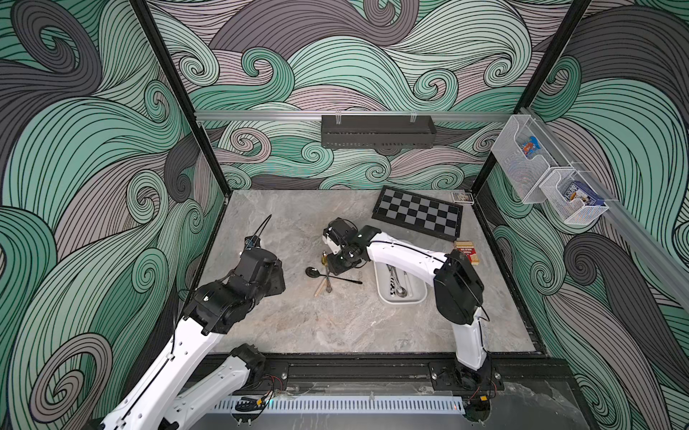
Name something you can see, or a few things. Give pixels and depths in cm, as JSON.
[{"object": "black grey chessboard box", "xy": [403, 208], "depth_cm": 112.4}]
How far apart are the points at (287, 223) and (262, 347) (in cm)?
48.7
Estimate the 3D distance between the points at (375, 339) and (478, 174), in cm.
87.2
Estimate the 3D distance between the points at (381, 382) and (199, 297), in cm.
57.2
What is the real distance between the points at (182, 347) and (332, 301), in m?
0.542
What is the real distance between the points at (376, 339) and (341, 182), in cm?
69.5
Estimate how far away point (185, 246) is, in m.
0.954
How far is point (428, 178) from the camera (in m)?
1.239
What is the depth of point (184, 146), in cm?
95.5
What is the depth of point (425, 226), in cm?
106.3
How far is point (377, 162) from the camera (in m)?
1.171
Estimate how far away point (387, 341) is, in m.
0.815
